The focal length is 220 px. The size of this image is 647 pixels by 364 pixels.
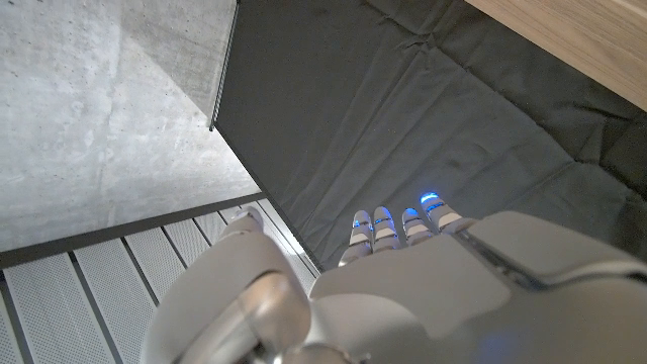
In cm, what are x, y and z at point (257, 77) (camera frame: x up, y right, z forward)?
(45.2, -28.6, 95.2)

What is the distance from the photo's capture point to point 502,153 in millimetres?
520

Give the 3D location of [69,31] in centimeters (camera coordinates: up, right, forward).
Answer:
(46.6, -80.3, 70.5)

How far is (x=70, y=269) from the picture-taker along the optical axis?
1.050 m

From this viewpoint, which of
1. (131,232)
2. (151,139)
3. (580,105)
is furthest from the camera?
(131,232)

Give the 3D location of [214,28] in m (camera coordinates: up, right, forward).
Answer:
(0.656, -0.477, 0.973)

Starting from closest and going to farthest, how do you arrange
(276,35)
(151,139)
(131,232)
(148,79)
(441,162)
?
1. (441,162)
2. (276,35)
3. (148,79)
4. (151,139)
5. (131,232)

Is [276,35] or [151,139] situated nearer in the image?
[276,35]

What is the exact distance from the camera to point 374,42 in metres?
0.625

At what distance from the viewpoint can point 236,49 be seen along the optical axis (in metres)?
1.006

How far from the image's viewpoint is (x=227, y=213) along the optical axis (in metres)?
1.787

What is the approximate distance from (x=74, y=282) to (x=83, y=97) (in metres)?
0.771

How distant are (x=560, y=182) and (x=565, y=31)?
0.286 meters

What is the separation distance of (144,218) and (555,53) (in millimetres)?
1850

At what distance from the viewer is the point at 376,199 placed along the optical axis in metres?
0.738

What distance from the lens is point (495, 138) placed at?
0.523 metres

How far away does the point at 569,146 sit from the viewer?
0.456 m

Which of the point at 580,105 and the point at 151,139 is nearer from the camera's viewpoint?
the point at 580,105

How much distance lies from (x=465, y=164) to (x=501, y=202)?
0.380 ft

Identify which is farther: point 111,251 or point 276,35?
point 111,251

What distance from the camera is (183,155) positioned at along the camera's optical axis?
129.0 centimetres

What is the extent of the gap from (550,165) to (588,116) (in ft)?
0.319

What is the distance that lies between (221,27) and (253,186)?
1.210m
